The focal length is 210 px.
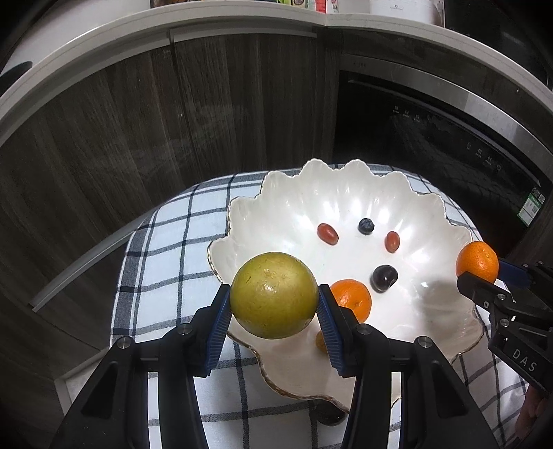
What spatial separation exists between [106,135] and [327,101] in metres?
0.543

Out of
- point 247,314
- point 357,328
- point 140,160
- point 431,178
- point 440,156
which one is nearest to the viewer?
point 357,328

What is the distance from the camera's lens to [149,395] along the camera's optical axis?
0.138 metres

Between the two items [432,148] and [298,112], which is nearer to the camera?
[432,148]

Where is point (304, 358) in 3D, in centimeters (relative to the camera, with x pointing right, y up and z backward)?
(2.5, -10.3, -15.6)

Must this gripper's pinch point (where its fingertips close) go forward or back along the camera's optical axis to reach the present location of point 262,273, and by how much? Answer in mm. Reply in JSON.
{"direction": "back", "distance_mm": 34}

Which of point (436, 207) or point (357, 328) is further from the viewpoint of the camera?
point (436, 207)

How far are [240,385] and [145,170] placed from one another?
38.1cm

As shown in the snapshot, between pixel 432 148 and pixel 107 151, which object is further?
pixel 432 148

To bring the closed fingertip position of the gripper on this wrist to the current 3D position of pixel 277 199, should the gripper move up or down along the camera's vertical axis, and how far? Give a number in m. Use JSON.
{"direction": "up", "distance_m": 0.078}

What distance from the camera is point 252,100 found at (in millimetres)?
388

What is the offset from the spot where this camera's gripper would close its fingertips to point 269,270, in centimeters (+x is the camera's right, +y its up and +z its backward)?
(-0.2, 1.9, 3.4)

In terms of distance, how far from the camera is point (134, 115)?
25.8 centimetres

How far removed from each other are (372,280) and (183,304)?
0.210 metres

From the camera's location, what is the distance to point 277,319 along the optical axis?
0.088 meters

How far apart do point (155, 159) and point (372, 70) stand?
20.22 inches

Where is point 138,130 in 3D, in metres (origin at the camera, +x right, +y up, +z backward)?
(-0.235, 0.182, -0.280)

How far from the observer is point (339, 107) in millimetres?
487

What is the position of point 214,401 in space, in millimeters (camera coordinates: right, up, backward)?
(-54, -151, -144)

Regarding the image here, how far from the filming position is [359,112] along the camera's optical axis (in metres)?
0.449

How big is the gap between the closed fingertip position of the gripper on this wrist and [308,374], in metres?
0.075

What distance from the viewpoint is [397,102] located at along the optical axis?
0.350 meters

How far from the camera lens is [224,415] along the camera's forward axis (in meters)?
0.135

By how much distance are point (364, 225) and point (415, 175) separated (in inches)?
9.00

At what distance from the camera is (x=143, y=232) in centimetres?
28.0

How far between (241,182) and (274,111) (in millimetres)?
227

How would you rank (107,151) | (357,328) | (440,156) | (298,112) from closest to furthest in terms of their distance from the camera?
(357,328)
(107,151)
(440,156)
(298,112)
